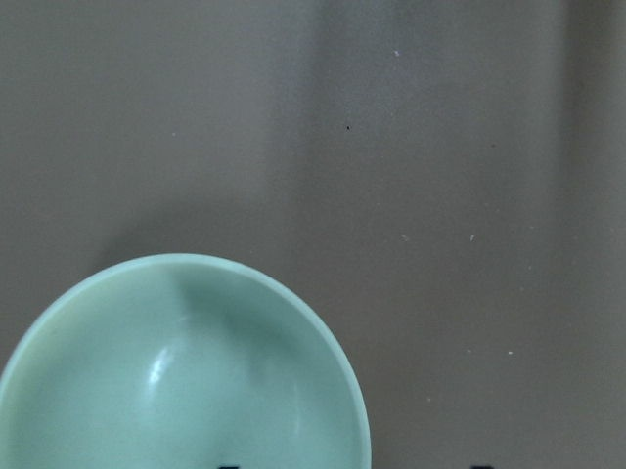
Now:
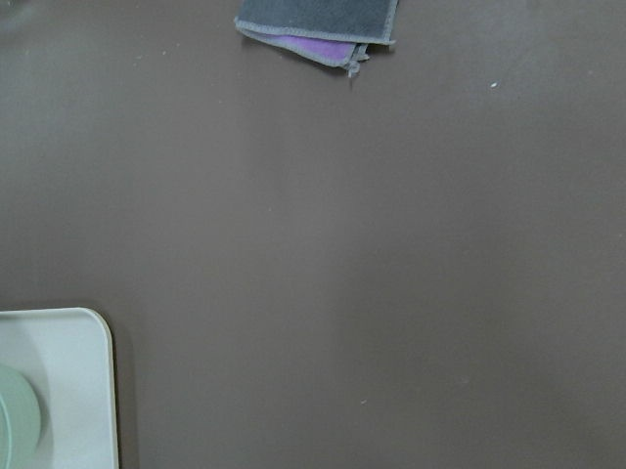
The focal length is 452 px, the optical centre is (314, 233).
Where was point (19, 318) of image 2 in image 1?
out of view
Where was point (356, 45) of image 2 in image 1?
out of view
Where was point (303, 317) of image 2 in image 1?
out of view
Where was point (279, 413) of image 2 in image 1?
out of view
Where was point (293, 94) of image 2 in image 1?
out of view
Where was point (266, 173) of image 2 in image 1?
out of view
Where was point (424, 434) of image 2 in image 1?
out of view
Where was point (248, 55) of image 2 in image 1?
out of view
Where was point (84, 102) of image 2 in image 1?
out of view
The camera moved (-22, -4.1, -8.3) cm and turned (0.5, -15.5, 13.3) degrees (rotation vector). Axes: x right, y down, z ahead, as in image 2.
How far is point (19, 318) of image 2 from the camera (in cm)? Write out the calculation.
Match in image 1: out of view, so can't triangulate
Depth by eye ≈ 46.8 cm
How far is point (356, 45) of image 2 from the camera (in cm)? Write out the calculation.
Match in image 1: out of view, so can't triangulate
Depth by eye ≈ 35.9 cm
